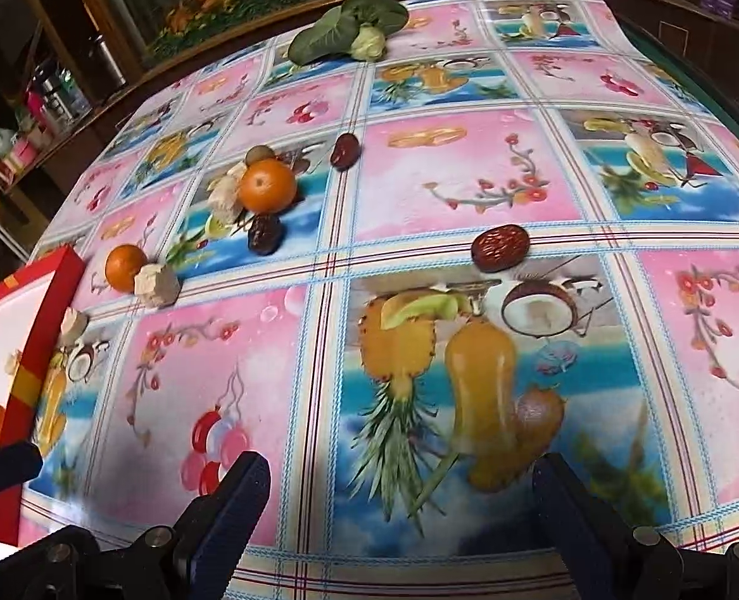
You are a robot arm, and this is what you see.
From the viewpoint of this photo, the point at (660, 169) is 19 cm away.
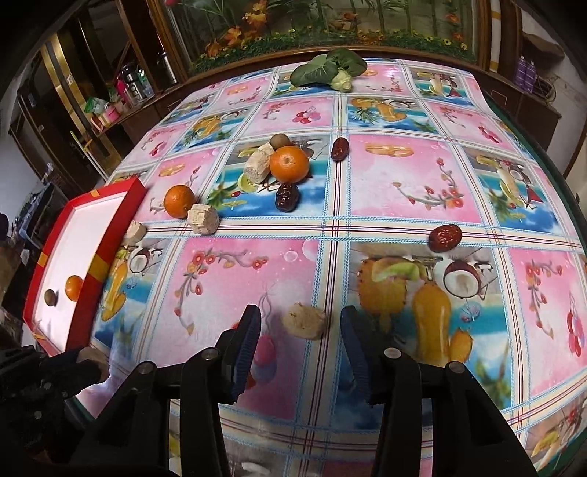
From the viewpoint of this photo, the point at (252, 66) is 92 cm away.
